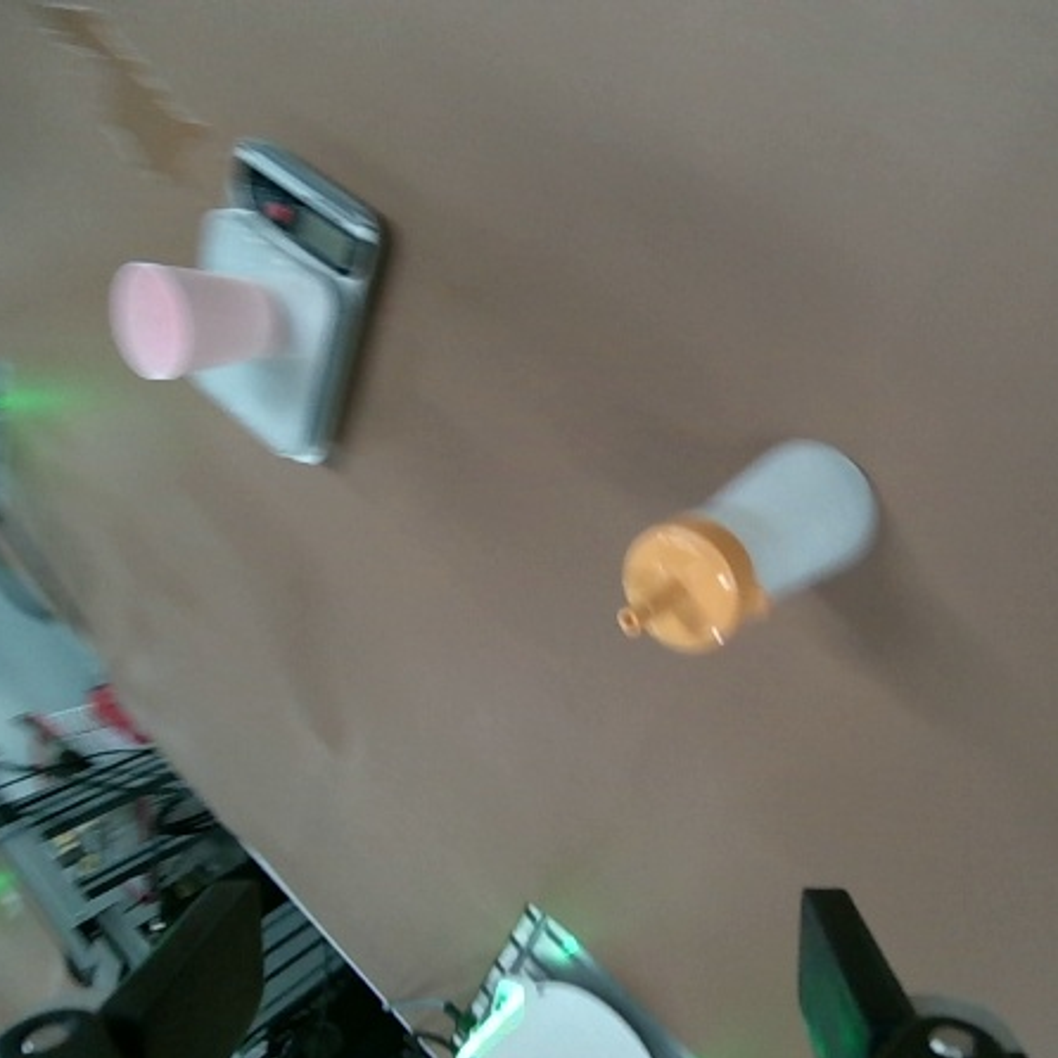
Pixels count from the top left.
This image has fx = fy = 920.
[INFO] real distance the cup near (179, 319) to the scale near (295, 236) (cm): 11
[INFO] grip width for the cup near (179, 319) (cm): 6
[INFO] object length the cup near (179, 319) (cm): 11
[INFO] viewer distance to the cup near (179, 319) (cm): 59
